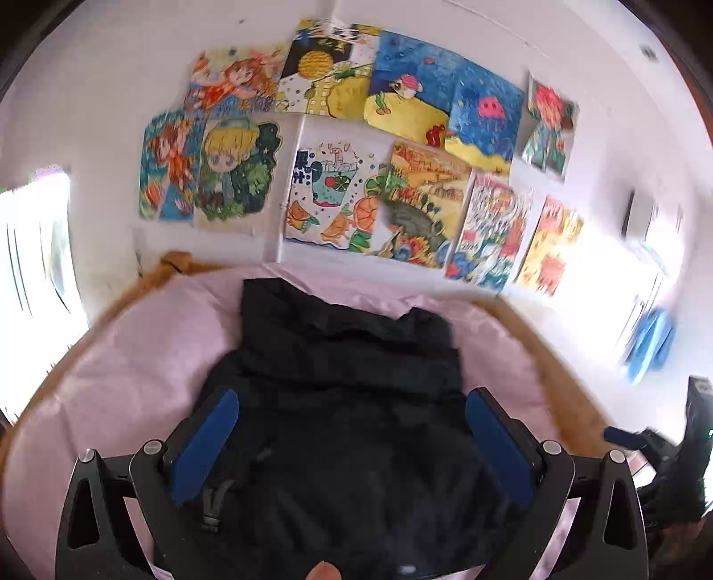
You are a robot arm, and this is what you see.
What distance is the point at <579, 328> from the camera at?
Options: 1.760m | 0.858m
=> 0.858m
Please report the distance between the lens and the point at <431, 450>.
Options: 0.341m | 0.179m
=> 0.341m
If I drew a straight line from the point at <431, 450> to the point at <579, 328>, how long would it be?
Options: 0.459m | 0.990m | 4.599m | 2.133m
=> 0.990m
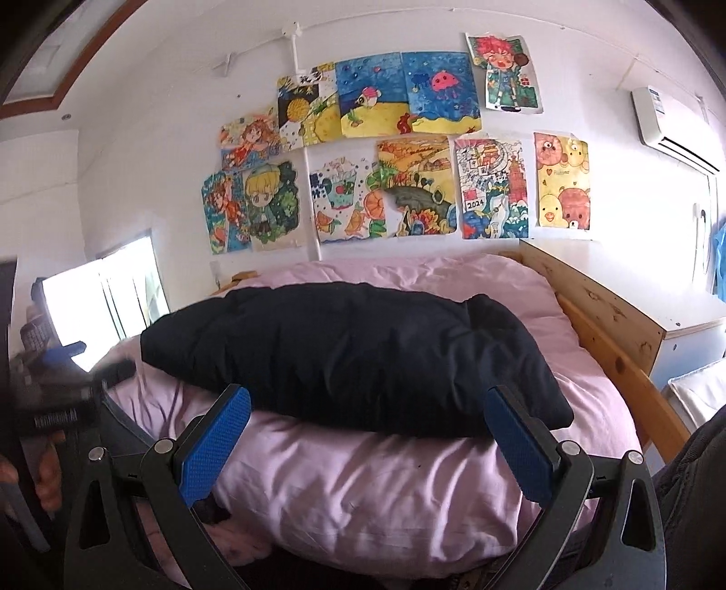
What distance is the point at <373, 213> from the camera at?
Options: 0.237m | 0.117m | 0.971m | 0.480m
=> 0.971m
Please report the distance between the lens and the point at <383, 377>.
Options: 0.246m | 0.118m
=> 0.246m
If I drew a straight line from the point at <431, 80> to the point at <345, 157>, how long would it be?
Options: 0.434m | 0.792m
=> 0.434m
